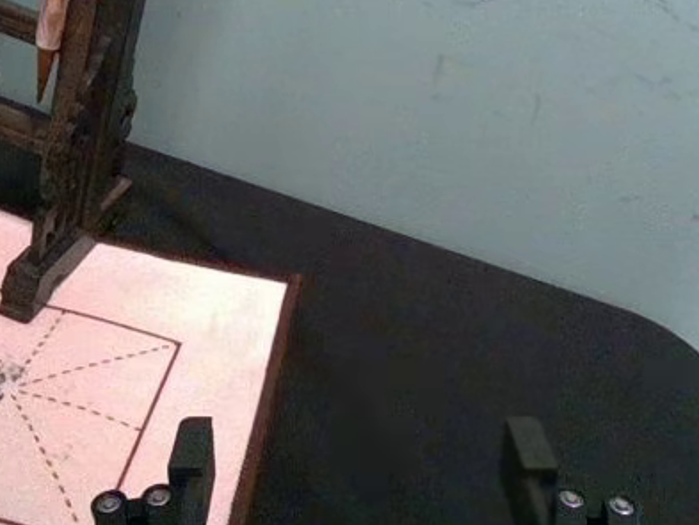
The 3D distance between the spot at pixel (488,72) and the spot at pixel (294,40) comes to 4.3 inches.
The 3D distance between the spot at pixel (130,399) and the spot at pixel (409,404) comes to 4.7 inches.
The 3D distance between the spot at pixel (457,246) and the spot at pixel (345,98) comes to 4.6 inches.
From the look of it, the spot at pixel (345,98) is 15.6 inches from the camera.
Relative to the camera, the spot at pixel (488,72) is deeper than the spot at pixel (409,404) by 2.7 inches.
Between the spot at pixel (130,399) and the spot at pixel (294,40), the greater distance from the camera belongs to the spot at pixel (294,40).
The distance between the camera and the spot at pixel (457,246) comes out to 17.2 inches.
